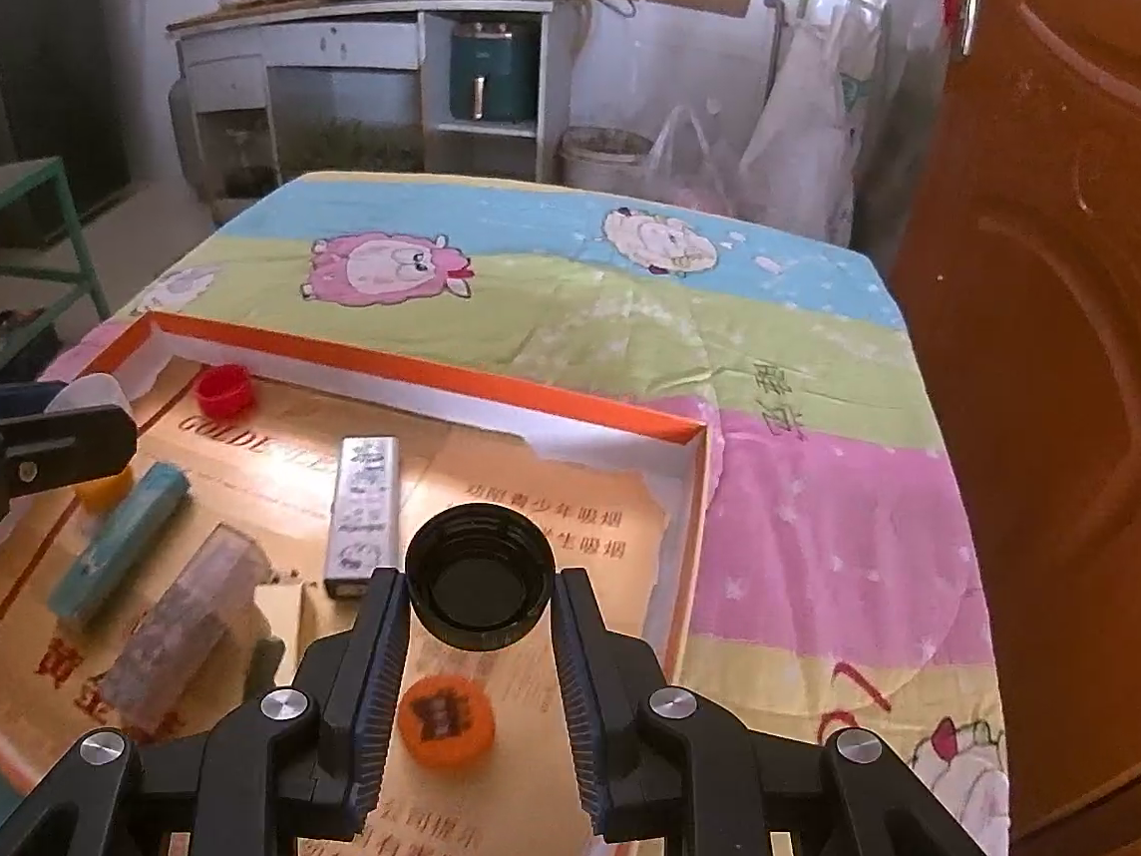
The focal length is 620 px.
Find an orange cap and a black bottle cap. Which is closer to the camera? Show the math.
Orange cap: pixel (443, 718), depth ≈ 17.0 cm
Black bottle cap: pixel (482, 570), depth ≈ 12.6 cm
Comparison: 12.6 < 17.0
Closer to the camera: black bottle cap
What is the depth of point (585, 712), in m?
0.079
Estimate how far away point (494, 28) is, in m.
1.405
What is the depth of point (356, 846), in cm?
15.2
